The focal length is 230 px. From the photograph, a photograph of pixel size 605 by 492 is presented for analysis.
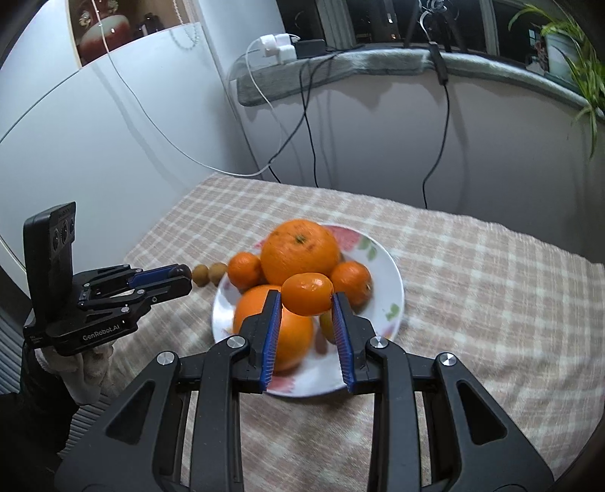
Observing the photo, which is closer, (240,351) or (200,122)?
(240,351)

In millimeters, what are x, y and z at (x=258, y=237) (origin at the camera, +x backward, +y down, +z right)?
(-319, -2, -64)

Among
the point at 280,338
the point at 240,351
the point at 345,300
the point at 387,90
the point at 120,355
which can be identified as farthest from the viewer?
the point at 387,90

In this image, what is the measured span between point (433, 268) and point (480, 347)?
0.326 feet

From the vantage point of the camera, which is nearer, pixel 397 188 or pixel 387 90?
pixel 387 90

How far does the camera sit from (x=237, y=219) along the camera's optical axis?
0.360 metres

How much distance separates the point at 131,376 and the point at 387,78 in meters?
0.576

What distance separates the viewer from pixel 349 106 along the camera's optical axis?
38.1cm

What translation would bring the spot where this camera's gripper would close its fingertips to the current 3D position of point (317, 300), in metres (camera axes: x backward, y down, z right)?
(0.011, -0.005, 0.006)

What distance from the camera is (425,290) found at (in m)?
0.206

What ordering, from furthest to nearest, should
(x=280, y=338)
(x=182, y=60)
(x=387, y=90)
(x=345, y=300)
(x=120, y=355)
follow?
(x=182, y=60) > (x=387, y=90) > (x=120, y=355) > (x=280, y=338) > (x=345, y=300)

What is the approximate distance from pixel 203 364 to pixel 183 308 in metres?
0.234

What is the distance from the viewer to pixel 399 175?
42.8 cm

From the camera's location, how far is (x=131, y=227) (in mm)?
394

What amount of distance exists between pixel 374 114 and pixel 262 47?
0.269m

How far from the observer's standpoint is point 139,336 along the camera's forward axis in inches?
9.44

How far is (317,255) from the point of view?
7.80 inches

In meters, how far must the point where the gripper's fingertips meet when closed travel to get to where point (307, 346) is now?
0.053

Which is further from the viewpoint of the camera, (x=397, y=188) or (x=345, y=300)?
(x=397, y=188)

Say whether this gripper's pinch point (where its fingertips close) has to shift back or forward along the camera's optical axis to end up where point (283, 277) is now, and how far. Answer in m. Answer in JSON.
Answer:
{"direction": "forward", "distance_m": 0.069}

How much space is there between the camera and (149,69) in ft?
1.008

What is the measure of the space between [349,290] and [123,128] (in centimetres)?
49.1

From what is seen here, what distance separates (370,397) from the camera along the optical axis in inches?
5.95

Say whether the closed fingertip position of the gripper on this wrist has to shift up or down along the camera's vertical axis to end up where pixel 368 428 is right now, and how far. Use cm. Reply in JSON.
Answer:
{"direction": "down", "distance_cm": 11.1}

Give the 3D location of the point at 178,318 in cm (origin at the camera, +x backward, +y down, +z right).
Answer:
(-25.0, 10.0, -15.7)

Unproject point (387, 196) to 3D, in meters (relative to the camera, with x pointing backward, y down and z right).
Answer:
(-0.482, -0.093, 0.182)

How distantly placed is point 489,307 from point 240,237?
0.325 meters
